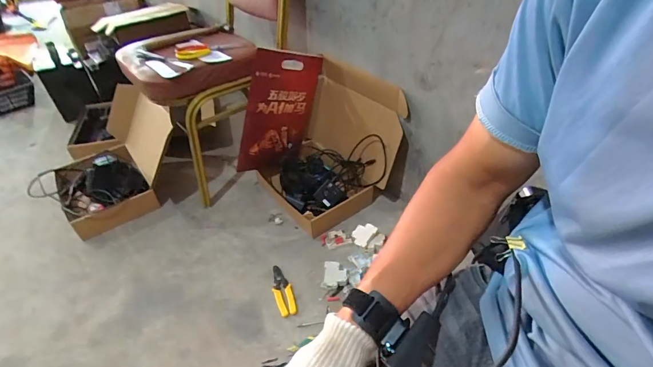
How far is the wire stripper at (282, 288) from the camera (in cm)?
100.1
